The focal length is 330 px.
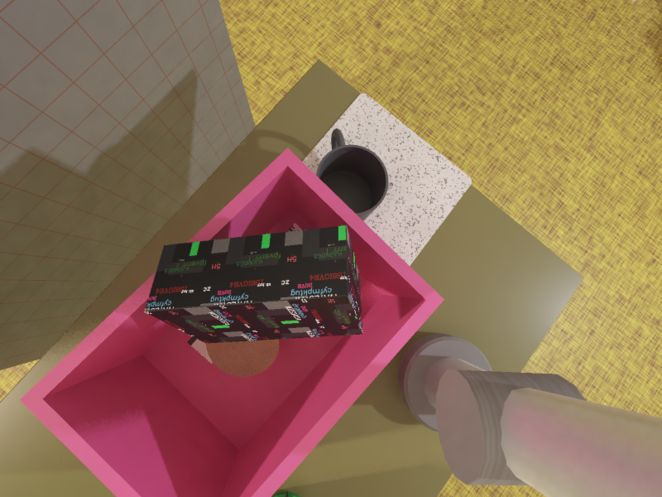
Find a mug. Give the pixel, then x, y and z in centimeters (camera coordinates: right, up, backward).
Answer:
[354,176], at (3.4, 10.5, -47.9)

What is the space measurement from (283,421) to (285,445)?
0.228 feet

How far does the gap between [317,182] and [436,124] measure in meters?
1.100

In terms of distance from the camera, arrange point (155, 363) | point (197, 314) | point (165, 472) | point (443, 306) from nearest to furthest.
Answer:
point (197, 314) < point (165, 472) < point (155, 363) < point (443, 306)

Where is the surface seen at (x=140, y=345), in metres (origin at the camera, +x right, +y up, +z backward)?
(-0.220, -0.111, -0.379)

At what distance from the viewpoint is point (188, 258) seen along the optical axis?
0.842 ft

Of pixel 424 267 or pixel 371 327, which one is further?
pixel 424 267

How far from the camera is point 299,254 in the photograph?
239 millimetres

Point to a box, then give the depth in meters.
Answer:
[260,287], 0.232 meters

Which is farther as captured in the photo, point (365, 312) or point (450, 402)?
point (365, 312)

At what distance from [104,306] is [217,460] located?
0.800ft

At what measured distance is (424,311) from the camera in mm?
298

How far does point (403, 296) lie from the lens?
361 mm

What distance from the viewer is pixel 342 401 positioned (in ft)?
0.928

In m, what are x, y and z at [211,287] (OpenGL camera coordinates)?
(-0.087, -0.028, -0.239)

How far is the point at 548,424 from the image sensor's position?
0.225 meters

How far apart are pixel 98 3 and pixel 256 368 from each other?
50.3 cm

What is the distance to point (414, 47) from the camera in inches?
49.83

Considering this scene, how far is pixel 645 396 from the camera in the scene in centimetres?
119.6
